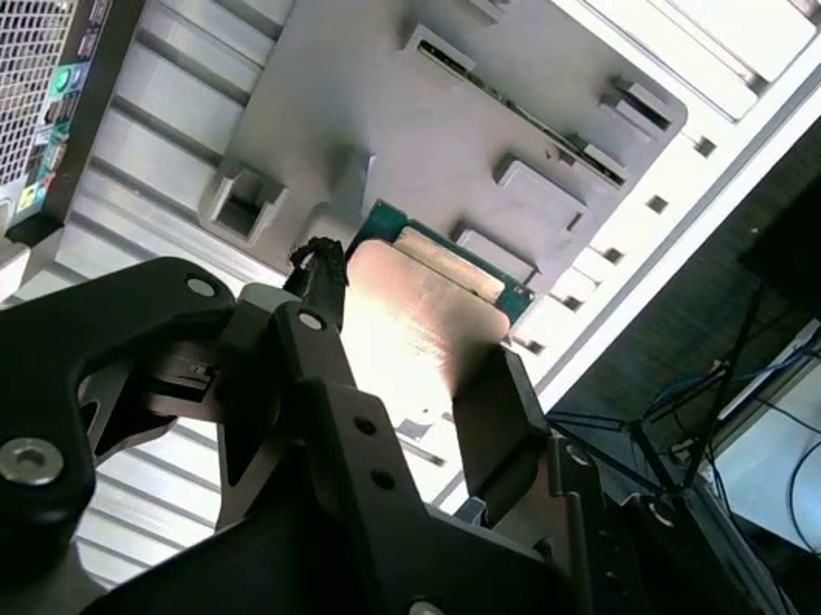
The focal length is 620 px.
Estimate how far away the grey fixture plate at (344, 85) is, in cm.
36.0
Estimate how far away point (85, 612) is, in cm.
6.1
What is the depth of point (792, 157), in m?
1.143
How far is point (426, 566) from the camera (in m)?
0.072
